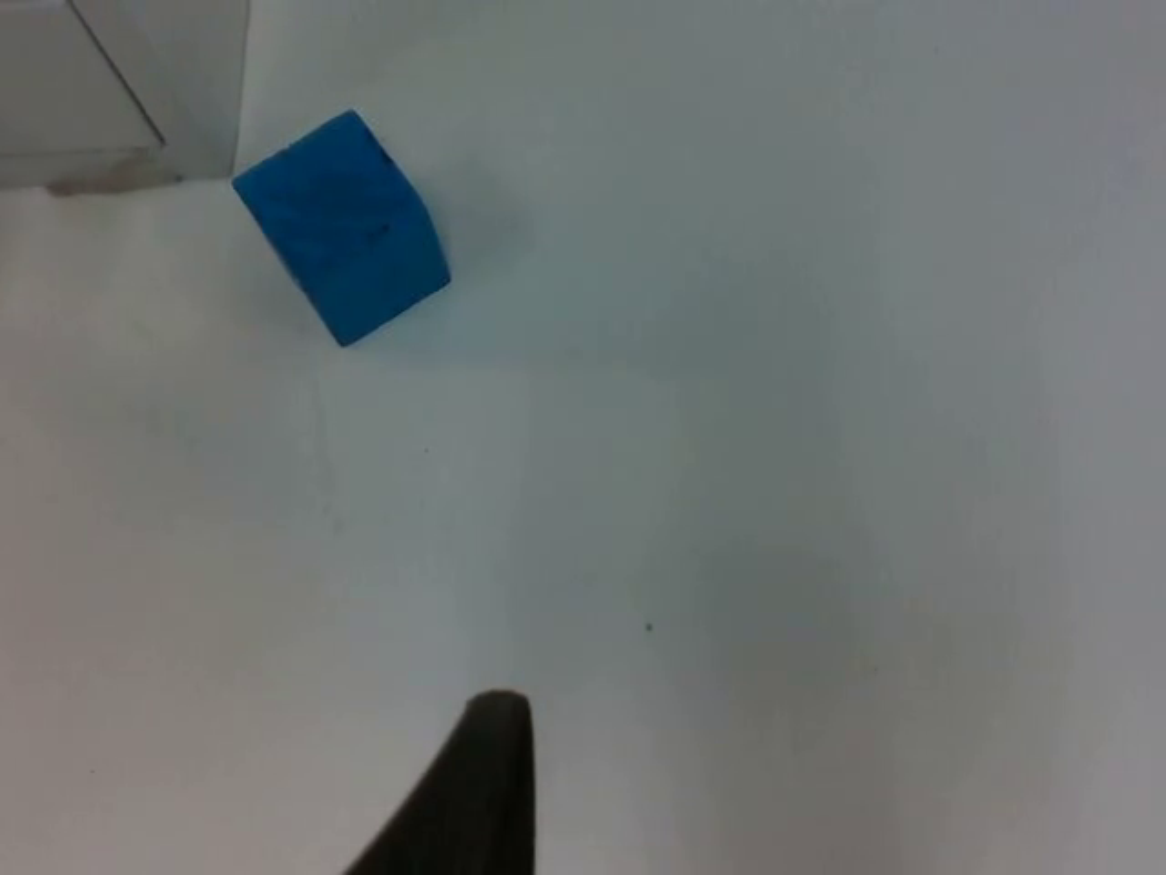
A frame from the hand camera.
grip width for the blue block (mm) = 50
